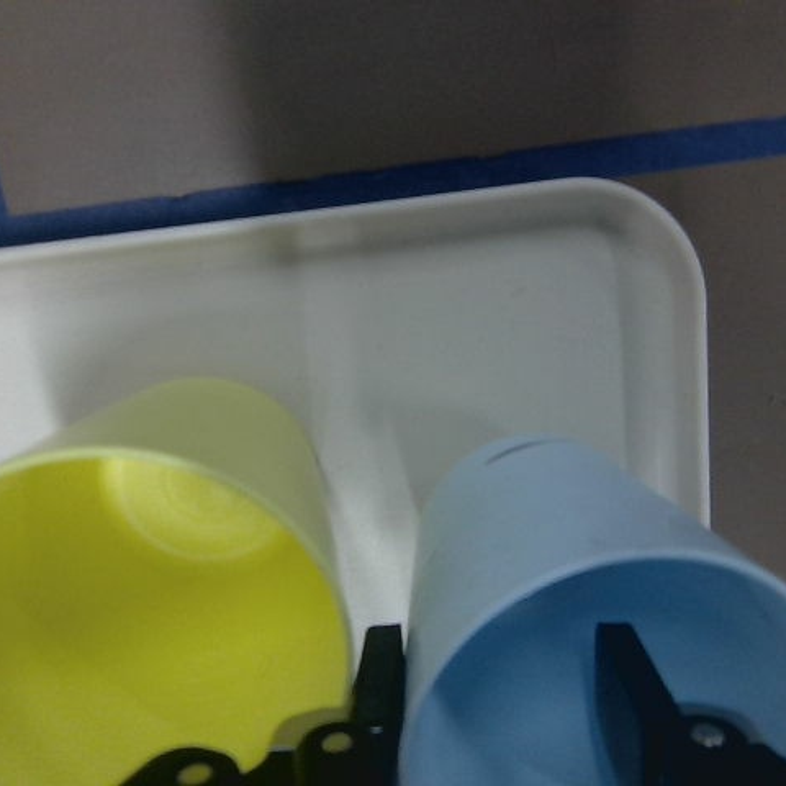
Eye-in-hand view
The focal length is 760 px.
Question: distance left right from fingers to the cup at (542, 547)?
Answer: 0.7cm to the right

